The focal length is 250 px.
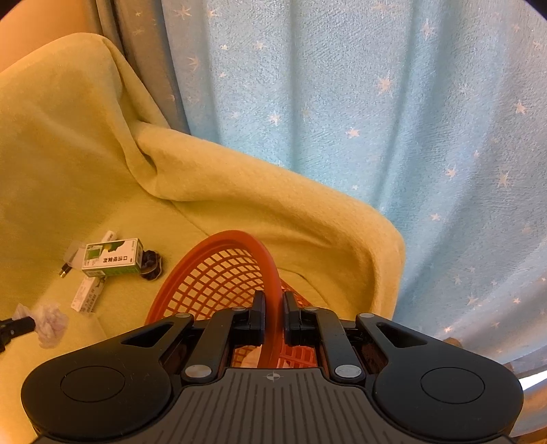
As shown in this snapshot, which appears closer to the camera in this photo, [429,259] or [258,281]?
[258,281]

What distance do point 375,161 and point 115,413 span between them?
17.64 inches

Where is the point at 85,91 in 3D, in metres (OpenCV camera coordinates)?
(-0.361, -0.278, 0.328)

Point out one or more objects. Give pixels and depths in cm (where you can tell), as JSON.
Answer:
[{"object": "cable plug", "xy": [64, 272]}, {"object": "red mesh basket", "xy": [219, 273]}, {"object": "slim white box", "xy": [90, 294], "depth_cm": 36.4}, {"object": "green-and-white carton", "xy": [113, 258], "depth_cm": 36.7}, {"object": "dark scrunchie", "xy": [151, 265], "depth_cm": 40.4}]

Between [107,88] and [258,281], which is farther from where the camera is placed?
[107,88]

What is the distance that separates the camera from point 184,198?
45.0 cm

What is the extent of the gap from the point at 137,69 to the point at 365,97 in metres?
0.50

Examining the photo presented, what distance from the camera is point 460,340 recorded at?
0.57 meters

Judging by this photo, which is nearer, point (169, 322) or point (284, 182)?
point (169, 322)

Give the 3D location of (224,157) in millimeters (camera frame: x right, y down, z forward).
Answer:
(-73, -116, 358)

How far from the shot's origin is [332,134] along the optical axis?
378mm

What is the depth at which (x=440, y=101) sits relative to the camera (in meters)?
0.28

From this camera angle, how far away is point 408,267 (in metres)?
0.52

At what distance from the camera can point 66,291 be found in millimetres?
390

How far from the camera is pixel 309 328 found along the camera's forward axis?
0.299 feet

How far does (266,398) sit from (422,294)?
1.846 ft

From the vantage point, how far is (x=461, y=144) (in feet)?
0.96

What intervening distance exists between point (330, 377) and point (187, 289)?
205mm
